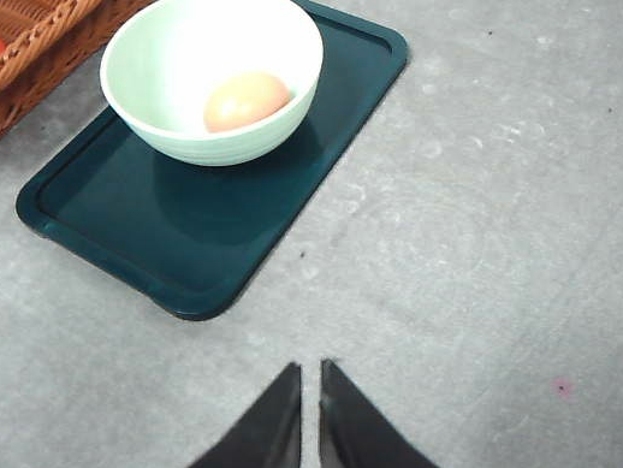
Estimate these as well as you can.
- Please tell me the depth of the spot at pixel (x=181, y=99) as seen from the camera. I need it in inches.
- 14.9 inches
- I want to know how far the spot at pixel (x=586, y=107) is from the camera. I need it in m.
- 0.382 meters
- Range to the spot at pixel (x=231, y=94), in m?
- 0.334 meters
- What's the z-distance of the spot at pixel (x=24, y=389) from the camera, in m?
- 0.292 meters
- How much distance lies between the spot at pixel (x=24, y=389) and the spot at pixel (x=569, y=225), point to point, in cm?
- 32.7 centimeters
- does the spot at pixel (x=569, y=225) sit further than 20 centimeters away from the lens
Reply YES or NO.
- YES
